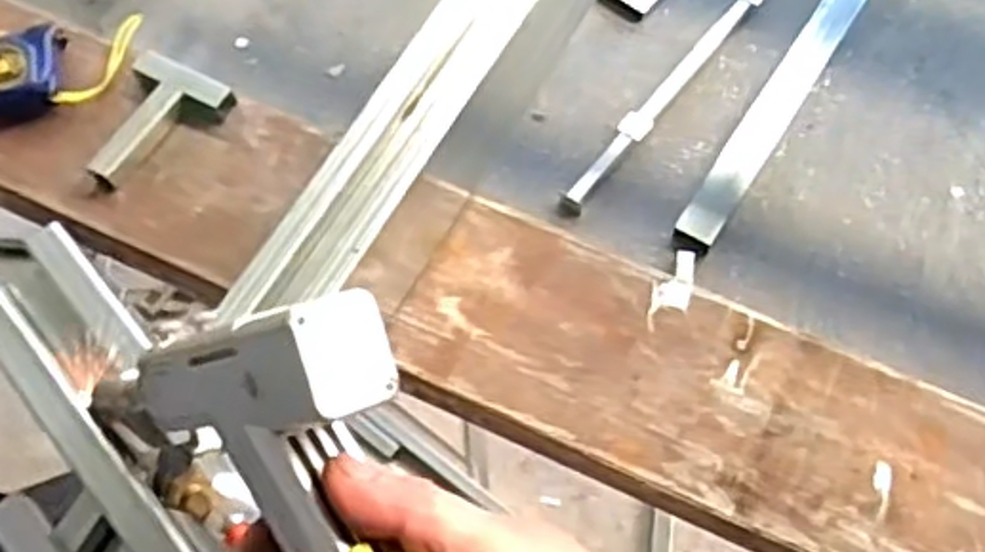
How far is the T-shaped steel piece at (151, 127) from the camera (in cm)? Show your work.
Opposite edges: (169, 57), (107, 191)
True span ≈ 11.1 cm
Span in pixels = sqrt((169 - 107)^2 + (191 - 57)^2) = 148 px
Focal length ≈ 1060 px
Distance from the camera = focal length * true span / span in pixels = 1060 * 11.1 / 148 = 79.5 cm
